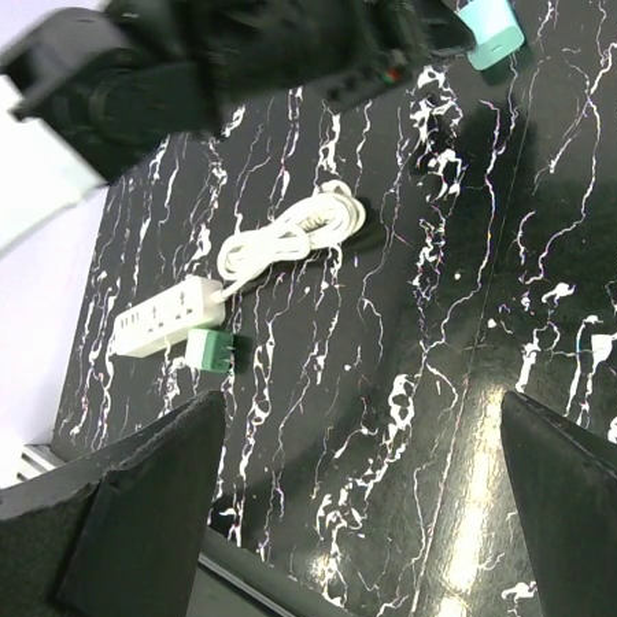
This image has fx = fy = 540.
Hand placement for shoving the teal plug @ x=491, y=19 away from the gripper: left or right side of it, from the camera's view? left
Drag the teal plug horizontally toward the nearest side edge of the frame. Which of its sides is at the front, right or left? right
